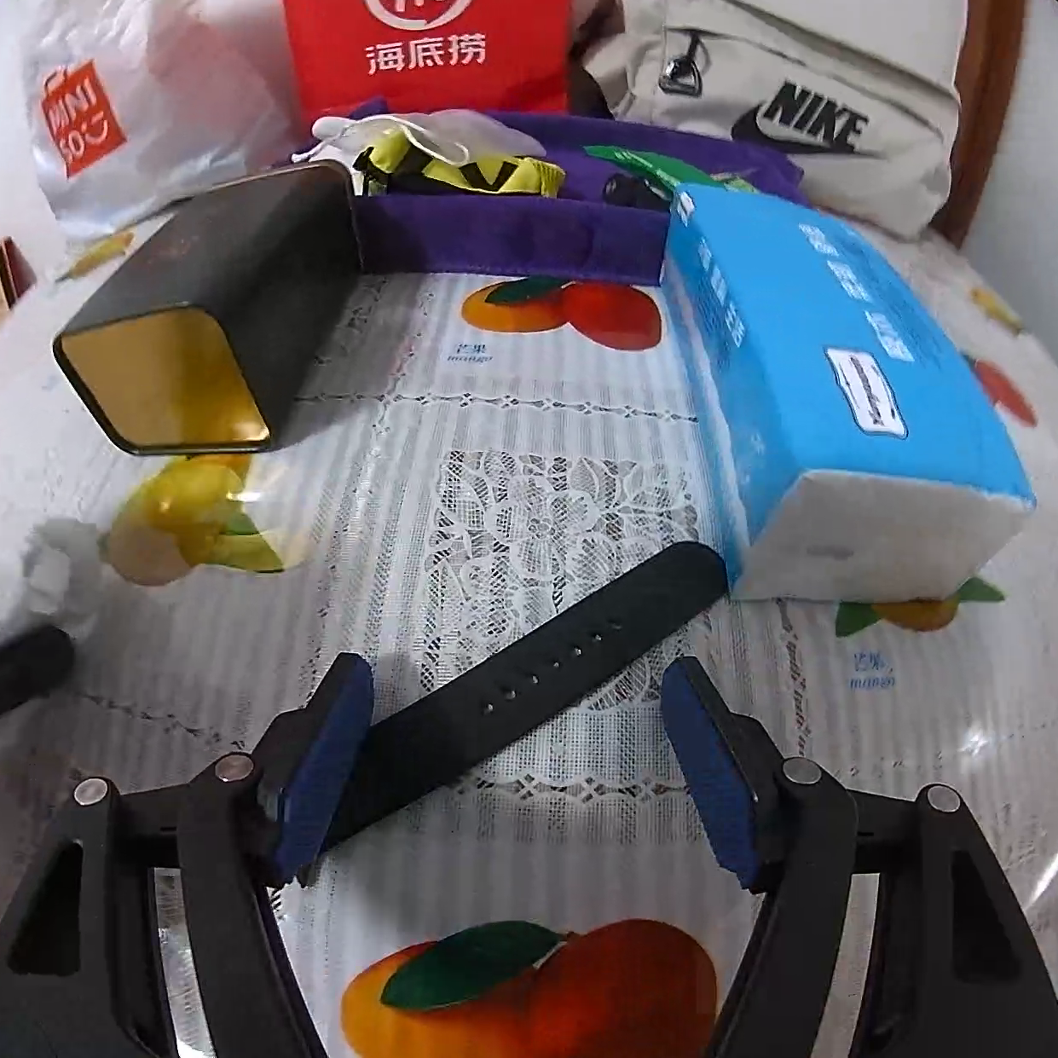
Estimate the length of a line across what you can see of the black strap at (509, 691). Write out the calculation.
Physical size ~ 2.0 cm
Edge pixels: (489, 657), (534, 731)
Size in the image = sqrt((534 - 489)**2 + (731 - 657)**2) = 87 px
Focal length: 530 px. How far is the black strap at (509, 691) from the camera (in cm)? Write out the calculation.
Depth = focal length * physical size / size in the image = 530 * 2.0 / 87 = 12.2 cm
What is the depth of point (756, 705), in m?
0.116
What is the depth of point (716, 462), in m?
0.145
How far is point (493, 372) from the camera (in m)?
0.184
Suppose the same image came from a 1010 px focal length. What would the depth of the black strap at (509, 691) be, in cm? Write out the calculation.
Depth = focal length * physical size / size in the image = 1010 * 2.0 / 87 = 23.2 cm
